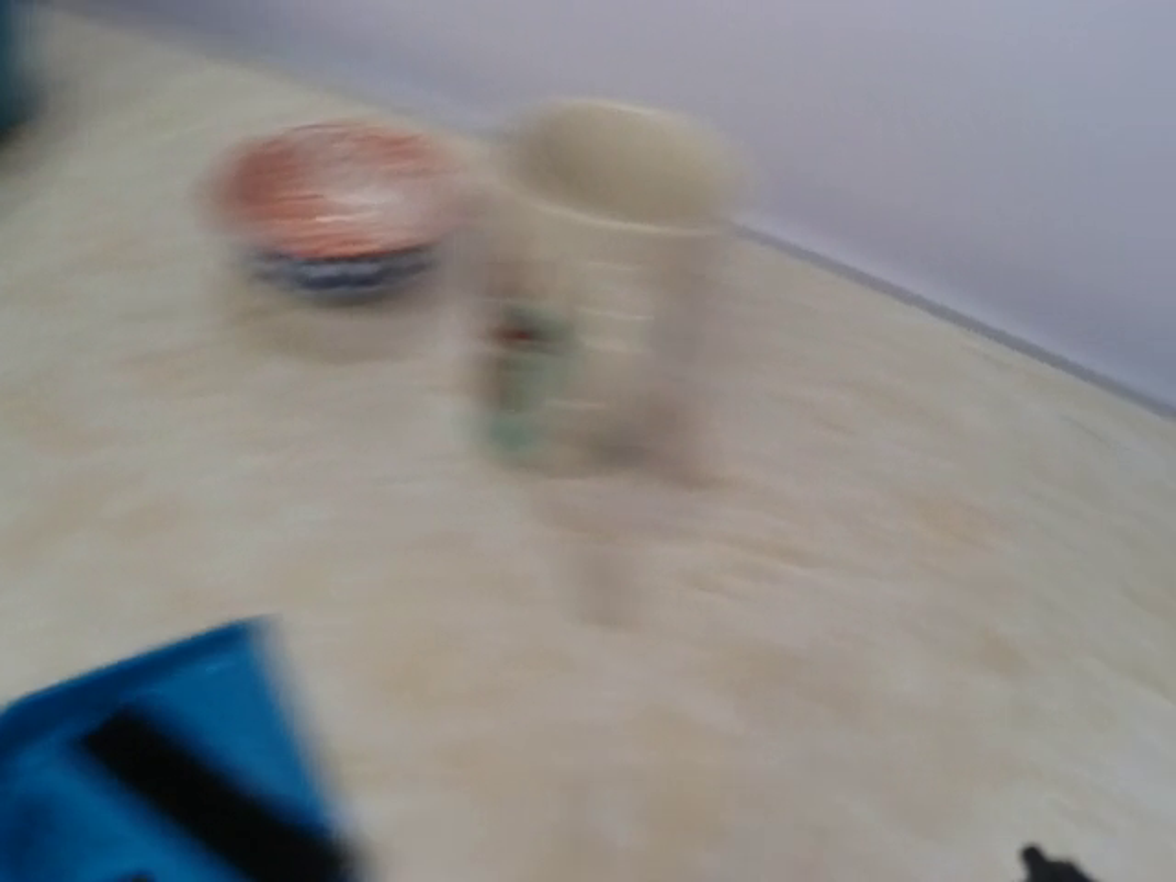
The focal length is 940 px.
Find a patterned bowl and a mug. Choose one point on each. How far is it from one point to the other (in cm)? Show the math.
Patterned bowl: pixel (340, 210), depth ~ 48.1 cm
Mug: pixel (618, 293), depth ~ 31.7 cm
Offset in the image plane ~ 15.7 cm
Depth offset = 48.1 - 31.7 = 16.4 cm
Straight-line distance = sqrt(offset in the image plane**2 + depth offset**2) = sqrt(15.7**2 + 16.4**2) = 22.7 cm
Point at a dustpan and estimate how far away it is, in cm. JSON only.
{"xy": [157, 767], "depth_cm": 28.2}
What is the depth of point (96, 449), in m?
0.370
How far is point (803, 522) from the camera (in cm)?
41.5
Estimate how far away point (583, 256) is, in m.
0.311
